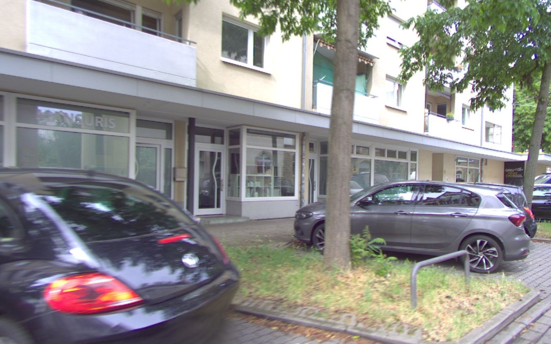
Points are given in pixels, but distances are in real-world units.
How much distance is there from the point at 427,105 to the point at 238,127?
559 inches

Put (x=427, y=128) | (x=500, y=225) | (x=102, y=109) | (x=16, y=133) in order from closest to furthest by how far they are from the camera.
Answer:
(x=500, y=225)
(x=16, y=133)
(x=102, y=109)
(x=427, y=128)

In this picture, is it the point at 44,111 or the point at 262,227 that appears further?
the point at 262,227

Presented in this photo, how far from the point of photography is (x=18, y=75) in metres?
6.24

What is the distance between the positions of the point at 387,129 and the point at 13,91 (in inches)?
456

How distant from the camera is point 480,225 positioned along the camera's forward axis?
5.96 metres

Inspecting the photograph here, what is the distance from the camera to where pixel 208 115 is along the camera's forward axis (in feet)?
32.7

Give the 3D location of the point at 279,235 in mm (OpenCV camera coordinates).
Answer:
(111, 1439, 8277)

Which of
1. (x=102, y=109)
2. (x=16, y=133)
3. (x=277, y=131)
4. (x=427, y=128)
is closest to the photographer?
(x=16, y=133)

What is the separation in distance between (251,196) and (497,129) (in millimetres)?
28165

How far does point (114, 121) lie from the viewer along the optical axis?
28.5 feet

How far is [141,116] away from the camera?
1006 centimetres

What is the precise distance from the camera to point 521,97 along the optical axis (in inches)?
1537

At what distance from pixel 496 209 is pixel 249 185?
24.5 ft

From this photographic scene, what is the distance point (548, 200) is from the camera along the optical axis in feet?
39.0

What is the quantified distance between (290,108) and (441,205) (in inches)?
212

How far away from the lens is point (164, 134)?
1054 cm

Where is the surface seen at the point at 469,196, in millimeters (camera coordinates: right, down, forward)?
(3429, 427, 6280)

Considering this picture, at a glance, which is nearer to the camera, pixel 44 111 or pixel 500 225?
pixel 500 225

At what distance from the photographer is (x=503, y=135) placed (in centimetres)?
3188

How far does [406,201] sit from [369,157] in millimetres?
9156

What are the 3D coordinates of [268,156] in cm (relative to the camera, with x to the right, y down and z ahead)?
(-25, -52, 1230)

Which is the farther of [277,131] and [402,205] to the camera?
[277,131]
